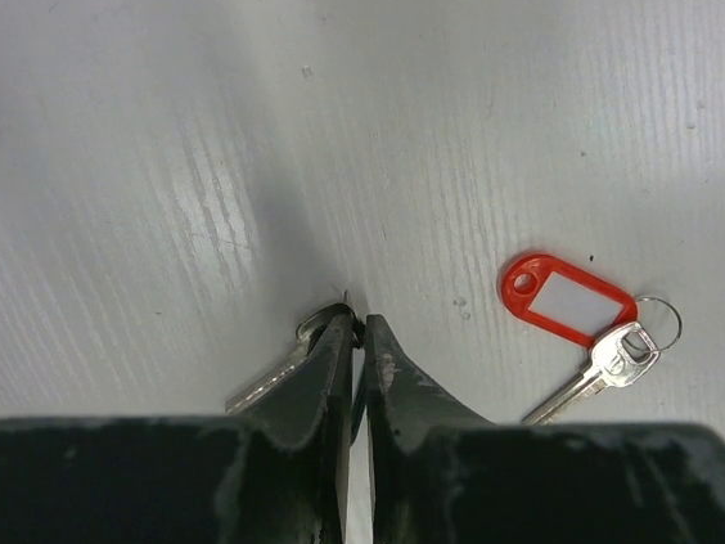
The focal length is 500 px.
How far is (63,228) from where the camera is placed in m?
0.138

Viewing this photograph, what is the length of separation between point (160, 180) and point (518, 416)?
136 mm

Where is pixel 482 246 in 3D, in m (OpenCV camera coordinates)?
(0.036, -0.008, 0.152)

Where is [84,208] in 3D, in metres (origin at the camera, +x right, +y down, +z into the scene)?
(-0.077, -0.017, 0.137)

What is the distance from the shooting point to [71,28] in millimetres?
124

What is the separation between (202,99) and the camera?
132mm

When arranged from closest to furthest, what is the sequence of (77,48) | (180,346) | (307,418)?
(307,418), (77,48), (180,346)

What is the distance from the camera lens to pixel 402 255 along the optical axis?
150mm

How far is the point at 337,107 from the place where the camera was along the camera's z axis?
136 millimetres

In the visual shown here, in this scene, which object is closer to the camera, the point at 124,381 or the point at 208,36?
the point at 208,36

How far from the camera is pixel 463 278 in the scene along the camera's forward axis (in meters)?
0.154

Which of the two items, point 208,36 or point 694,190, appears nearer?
point 208,36

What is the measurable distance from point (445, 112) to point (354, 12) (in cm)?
3.6

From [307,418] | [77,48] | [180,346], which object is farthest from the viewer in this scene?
[180,346]

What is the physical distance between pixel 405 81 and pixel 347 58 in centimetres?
1.7

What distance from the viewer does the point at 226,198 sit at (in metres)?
0.140

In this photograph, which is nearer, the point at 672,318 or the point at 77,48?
the point at 77,48

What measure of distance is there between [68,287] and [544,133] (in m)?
0.144

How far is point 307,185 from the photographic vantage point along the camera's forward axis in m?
0.142

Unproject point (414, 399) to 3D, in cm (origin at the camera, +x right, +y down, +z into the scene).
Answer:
(0.9, 2.2, 8.6)

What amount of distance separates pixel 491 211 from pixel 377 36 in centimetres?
5.9

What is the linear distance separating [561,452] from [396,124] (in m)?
0.119

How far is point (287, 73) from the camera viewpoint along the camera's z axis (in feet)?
0.435
